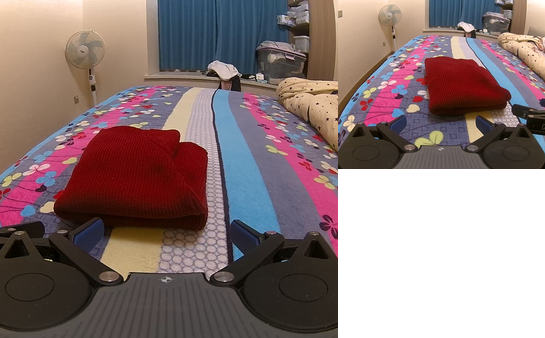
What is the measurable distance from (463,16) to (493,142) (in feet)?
9.033

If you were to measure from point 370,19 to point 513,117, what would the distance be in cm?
202.0

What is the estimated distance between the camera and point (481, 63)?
65.9 centimetres

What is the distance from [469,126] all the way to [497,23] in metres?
2.323

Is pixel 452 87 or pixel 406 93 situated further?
pixel 406 93

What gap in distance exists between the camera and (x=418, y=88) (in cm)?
40.3

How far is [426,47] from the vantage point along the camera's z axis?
0.907m

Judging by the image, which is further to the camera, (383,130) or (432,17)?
(432,17)

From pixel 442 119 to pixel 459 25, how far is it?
212.8cm

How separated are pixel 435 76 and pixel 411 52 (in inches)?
21.43

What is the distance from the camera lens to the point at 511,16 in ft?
5.352

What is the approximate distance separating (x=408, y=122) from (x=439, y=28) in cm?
226.3

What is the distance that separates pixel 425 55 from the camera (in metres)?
0.743

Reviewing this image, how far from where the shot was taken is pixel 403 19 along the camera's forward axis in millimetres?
1710

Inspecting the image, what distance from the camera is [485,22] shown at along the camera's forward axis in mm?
2075

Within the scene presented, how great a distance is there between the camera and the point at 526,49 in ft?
2.519

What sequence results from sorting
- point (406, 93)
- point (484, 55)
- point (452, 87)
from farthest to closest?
point (484, 55) → point (406, 93) → point (452, 87)

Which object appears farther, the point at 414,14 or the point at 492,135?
the point at 414,14

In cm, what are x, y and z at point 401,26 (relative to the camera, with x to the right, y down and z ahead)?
(-77.6, -113.7, 178.2)

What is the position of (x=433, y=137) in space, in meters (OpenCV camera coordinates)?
(-0.020, 0.129, 0.236)

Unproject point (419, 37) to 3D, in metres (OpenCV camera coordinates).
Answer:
(-0.306, -0.673, 1.386)

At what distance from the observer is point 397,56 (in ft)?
2.347

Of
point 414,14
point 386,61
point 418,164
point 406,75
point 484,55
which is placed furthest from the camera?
point 414,14
